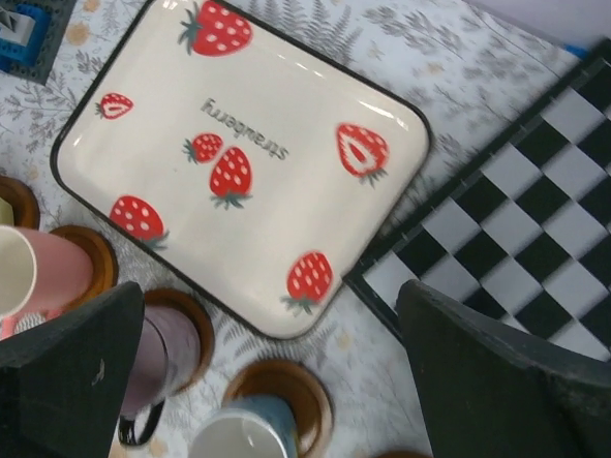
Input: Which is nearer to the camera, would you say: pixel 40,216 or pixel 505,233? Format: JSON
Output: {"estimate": "pixel 505,233"}
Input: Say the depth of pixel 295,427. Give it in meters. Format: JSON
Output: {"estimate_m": 0.396}
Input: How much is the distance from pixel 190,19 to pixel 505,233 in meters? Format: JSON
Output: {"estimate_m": 0.394}
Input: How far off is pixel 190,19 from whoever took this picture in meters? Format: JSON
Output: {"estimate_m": 0.490}
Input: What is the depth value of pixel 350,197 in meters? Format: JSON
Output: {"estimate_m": 0.444}
